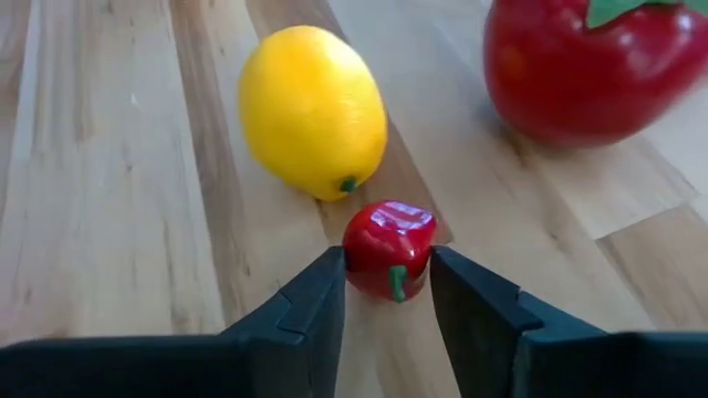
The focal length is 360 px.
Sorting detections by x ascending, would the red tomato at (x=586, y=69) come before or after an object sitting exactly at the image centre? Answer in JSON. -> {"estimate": "after"}
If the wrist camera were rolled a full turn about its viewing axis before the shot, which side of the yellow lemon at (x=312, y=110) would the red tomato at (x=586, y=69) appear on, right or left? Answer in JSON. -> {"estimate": "right"}
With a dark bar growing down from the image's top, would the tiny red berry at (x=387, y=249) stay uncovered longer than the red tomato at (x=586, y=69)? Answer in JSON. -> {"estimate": "yes"}
